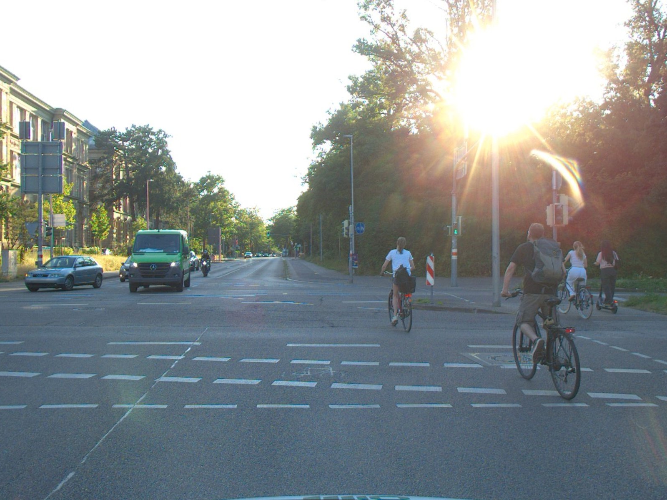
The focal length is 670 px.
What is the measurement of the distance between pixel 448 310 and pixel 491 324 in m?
3.00

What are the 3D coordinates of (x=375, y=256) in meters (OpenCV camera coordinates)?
(2.60, 0.41, 42.01)

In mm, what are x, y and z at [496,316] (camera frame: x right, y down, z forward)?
(3828, 1497, 15888)

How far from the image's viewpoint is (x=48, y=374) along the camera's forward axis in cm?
857

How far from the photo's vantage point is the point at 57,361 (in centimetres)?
945

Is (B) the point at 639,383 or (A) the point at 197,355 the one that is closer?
(B) the point at 639,383

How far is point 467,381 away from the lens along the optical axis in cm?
805

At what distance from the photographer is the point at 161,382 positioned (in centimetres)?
787

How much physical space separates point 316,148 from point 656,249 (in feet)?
76.3

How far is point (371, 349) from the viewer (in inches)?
420

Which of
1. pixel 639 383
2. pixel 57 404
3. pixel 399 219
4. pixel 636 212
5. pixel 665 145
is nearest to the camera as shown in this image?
pixel 57 404

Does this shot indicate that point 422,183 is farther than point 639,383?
Yes

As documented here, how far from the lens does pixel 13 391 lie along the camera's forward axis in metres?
7.40

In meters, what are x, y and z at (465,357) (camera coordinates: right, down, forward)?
(1.93, 1.50, 9.93)

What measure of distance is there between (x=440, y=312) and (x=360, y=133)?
1193 inches

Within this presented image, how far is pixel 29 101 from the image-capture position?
215 feet

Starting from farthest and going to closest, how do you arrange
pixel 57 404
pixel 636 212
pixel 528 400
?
1. pixel 636 212
2. pixel 528 400
3. pixel 57 404

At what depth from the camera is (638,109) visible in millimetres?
43674

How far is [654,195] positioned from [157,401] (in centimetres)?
3193

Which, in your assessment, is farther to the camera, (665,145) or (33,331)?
(665,145)

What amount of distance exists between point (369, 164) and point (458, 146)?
1258 cm

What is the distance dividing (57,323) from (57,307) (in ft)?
12.3

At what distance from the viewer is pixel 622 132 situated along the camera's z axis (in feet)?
146
